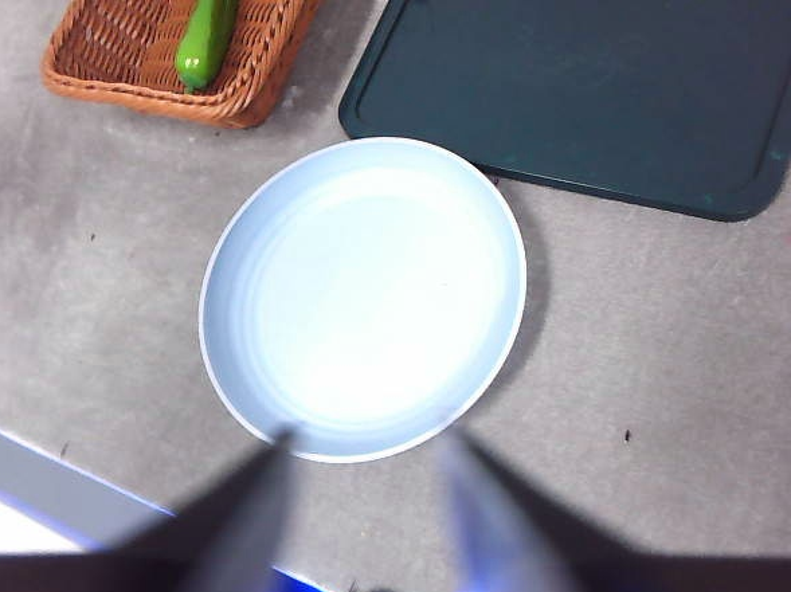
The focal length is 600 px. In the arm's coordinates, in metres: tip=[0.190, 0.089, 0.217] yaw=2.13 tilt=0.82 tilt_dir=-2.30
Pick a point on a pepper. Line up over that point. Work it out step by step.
Pepper: at (202, 50)
Going straight down, the gripper lands at: (485, 536)
Offset right in the image ≈ -0.171 m
Offset up in the image ≈ 0.321 m
Image right, in the arm's axes = (cos(yaw), sin(yaw)) = (cos(2.13), sin(2.13)) = (-0.531, 0.848)
Image up, in the arm's axes = (-sin(yaw), cos(yaw)) = (-0.848, -0.531)
Move = offset right × image right + offset up × image up = -0.171 × (-0.531, 0.848) + 0.321 × (-0.848, -0.531) = (-0.181, -0.315) m
Goal = tip + move = (0.190, 0.089) + (-0.181, -0.315) = (0.009, -0.226) m
Distance to move = √((-0.181)² + (-0.315)²) = 0.363 m
Lined up before moving (within 0.02 m)? 0.363 ≥ 0.02, so no
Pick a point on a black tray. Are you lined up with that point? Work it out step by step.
Black tray: at (643, 101)
Going straight down, the gripper lands at: (485, 536)
Offset right in the image ≈ 0.108 m
Offset up in the image ≈ 0.236 m
Image right, in the arm's axes = (cos(yaw), sin(yaw)) = (cos(2.13), sin(2.13)) = (-0.531, 0.848)
Image up, in the arm's axes = (-sin(yaw), cos(yaw)) = (-0.848, -0.531)
Move = offset right × image right + offset up × image up = 0.108 × (-0.531, 0.848) + 0.236 × (-0.848, -0.531) = (-0.257, -0.034) m
Goal = tip + move = (0.190, 0.089) + (-0.257, -0.034) = (-0.067, 0.055) m
Distance to move = √((-0.257)² + (-0.034)²) = 0.259 m
Lined up (within 0.02 m)? 0.259 ≥ 0.02, so no
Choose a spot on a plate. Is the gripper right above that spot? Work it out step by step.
Plate: at (363, 294)
Going straight down, the gripper lands at: (485, 536)
Offset right in the image ≈ -0.064 m
Offset up in the image ≈ 0.140 m
Image right, in the arm's axes = (cos(yaw), sin(yaw)) = (cos(2.13), sin(2.13)) = (-0.531, 0.848)
Image up, in the arm's axes = (-sin(yaw), cos(yaw)) = (-0.848, -0.531)
Move = offset right × image right + offset up × image up = -0.064 × (-0.531, 0.848) + 0.140 × (-0.848, -0.531) = (-0.085, -0.129) m
Goal = tip + move = (0.190, 0.089) + (-0.085, -0.129) = (0.105, -0.040) m
Distance to move = √((-0.085)² + (-0.129)²) = 0.154 m
Lined up (within 0.02 m)? 0.154 ≥ 0.02, so no
